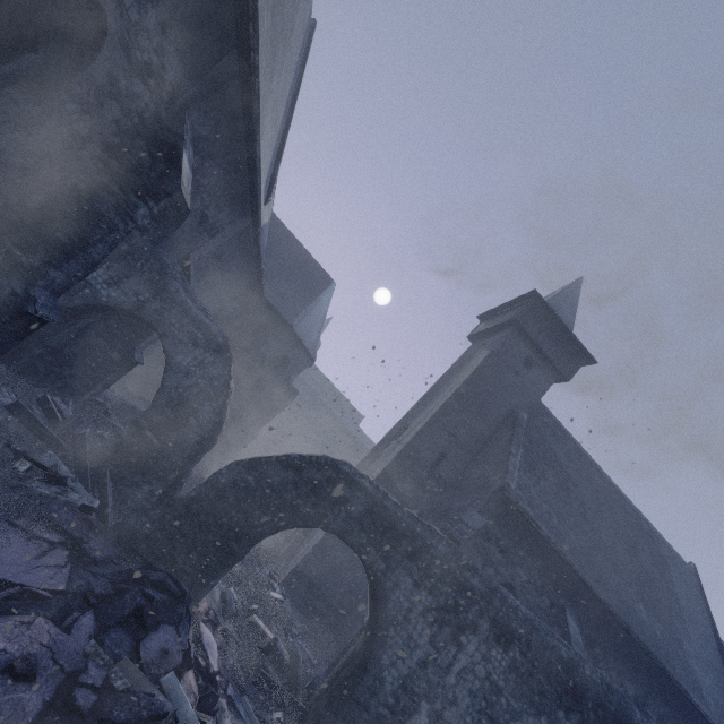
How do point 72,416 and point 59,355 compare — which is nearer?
point 72,416

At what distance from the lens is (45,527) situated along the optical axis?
5070 mm

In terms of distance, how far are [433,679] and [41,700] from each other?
6055mm

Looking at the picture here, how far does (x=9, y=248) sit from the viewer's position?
5.24m

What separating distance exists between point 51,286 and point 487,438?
14.1 m

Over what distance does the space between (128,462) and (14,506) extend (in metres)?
2.35

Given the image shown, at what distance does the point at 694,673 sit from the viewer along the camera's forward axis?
13.0 metres

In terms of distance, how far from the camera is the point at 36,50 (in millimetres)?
4445

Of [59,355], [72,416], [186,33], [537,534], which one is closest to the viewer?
[186,33]

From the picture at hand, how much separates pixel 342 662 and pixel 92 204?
361 inches

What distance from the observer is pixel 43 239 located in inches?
211

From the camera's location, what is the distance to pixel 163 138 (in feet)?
19.5

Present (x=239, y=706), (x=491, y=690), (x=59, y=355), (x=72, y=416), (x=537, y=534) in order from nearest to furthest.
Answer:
(x=239, y=706), (x=491, y=690), (x=72, y=416), (x=59, y=355), (x=537, y=534)

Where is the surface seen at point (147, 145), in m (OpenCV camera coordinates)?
(-3.47, -3.51, 5.86)

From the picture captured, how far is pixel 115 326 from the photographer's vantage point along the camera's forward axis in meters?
9.29

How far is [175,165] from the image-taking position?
592 cm

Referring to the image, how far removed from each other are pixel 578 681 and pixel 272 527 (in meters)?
6.69

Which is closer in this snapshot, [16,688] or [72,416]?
[16,688]

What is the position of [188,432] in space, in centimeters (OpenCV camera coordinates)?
(-370, 151, 771)

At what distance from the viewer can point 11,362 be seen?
7945 millimetres

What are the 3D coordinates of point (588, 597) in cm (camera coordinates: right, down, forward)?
(749, 779, 1195)

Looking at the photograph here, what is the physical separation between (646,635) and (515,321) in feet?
39.3

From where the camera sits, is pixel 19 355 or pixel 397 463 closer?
pixel 19 355
